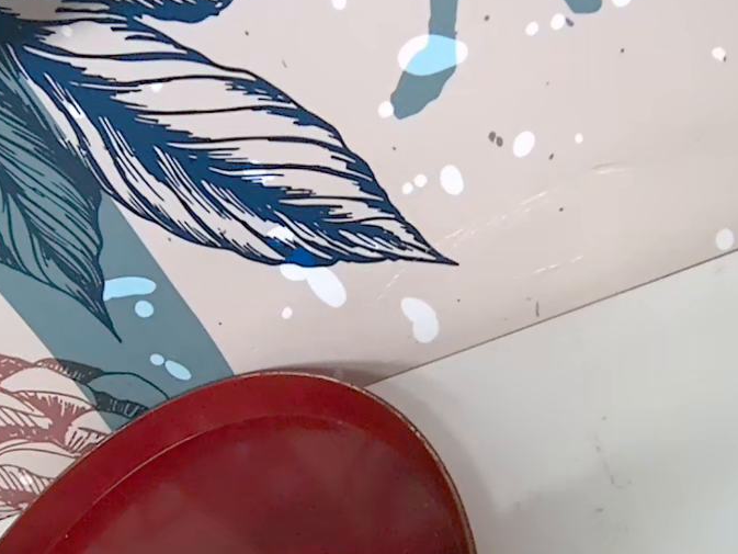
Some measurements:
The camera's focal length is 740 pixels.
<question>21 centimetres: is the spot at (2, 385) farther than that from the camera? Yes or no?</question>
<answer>yes</answer>
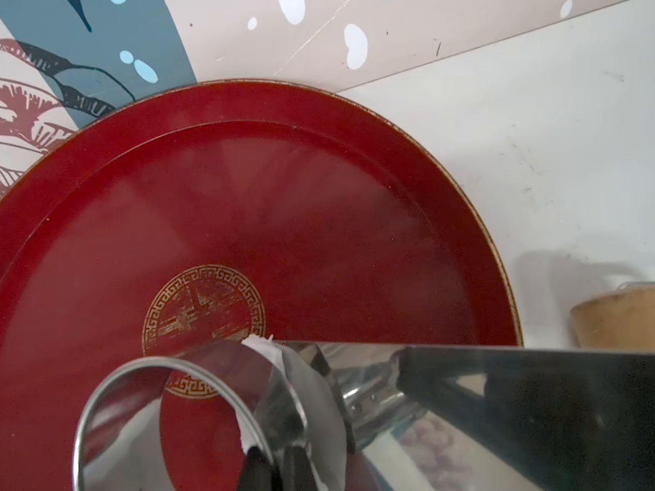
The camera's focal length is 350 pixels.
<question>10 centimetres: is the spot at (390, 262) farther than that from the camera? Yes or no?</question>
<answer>yes</answer>
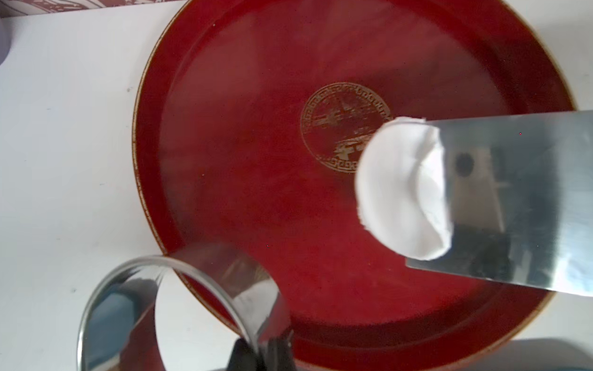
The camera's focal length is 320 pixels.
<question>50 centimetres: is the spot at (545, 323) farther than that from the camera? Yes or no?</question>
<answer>no</answer>
